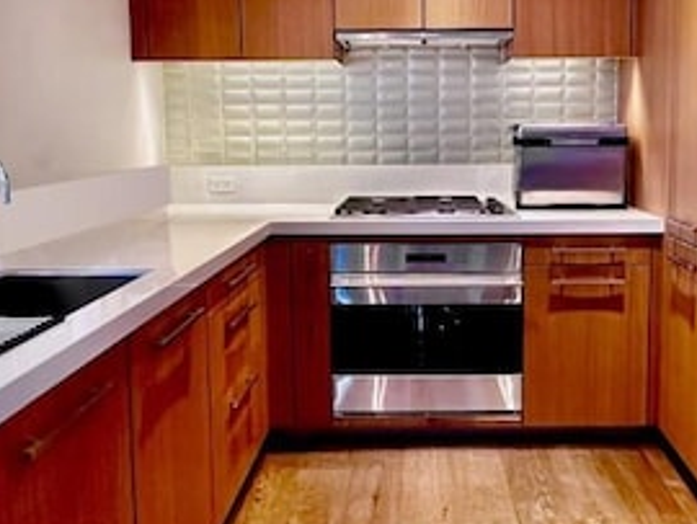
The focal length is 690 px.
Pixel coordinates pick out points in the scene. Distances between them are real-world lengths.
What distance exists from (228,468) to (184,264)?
0.71 meters

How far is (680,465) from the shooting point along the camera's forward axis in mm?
2398

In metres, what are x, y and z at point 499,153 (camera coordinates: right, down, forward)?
(0.69, -0.50, 3.00)

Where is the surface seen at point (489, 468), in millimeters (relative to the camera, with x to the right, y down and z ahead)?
(519, 721, 2530)

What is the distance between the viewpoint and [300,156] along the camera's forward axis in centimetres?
309

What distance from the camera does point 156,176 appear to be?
298 centimetres

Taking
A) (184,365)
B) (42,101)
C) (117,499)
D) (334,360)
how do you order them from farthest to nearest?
(334,360)
(42,101)
(184,365)
(117,499)

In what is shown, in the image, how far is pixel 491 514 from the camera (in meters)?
2.23

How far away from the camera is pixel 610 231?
2422 millimetres

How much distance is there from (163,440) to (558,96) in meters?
2.19

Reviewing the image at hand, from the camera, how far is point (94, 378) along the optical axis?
1267mm

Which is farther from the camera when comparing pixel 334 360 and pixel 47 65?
pixel 334 360

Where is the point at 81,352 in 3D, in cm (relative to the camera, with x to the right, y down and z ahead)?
(-42, 13, 117)

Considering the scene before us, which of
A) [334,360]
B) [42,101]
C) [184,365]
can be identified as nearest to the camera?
[184,365]

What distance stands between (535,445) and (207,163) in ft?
5.99

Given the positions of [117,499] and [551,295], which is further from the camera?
[551,295]

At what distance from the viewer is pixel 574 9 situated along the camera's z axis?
259 cm

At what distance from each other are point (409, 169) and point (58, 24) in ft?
4.91

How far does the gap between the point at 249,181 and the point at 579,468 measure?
1.78 metres

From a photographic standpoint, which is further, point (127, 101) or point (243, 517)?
point (127, 101)

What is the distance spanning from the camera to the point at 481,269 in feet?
8.26

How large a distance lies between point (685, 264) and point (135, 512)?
176cm

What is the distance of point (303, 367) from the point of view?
266 centimetres
